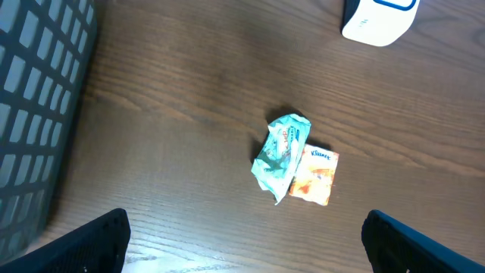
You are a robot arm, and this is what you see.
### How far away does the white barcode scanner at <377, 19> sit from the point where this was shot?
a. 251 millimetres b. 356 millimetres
b.

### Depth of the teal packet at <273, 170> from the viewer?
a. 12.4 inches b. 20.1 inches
a.

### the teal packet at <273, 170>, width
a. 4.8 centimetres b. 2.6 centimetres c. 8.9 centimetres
a.

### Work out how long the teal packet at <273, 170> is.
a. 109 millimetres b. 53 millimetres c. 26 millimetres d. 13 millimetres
a.

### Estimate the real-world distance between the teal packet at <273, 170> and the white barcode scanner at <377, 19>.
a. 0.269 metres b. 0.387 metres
a.

